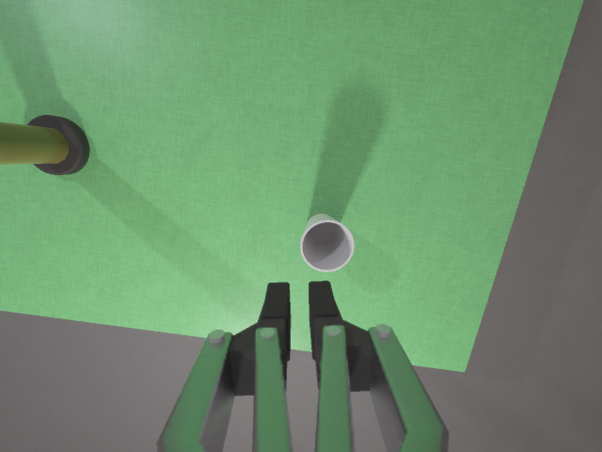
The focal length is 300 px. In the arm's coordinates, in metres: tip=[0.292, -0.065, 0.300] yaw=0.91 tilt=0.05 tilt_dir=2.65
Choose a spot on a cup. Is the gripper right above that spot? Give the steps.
Cup: at (326, 244)
Going straight down, the gripper lands at: (298, 195)
Offset right in the image: about 0.046 m
Offset up in the image: about -0.080 m
Image right, in the arm's axes = (cos(yaw), sin(yaw)) = (cos(0.91), sin(0.91)) = (0.614, 0.790)
Image up, in the arm's axes = (-sin(yaw), cos(yaw)) = (-0.790, 0.614)
Move = offset right * image right + offset up * image up = 0.046 * (0.614, 0.790) + (-0.080) * (-0.790, 0.614) = (0.091, -0.013) m
Target = tip + move = (0.292, -0.065) + (0.091, -0.013) = (0.383, -0.078) m
Length of the move = sqrt(0.091^2 + (-0.013)^2) = 0.092 m
Lined up (within 0.02 m)? 0.092 >= 0.02, so no
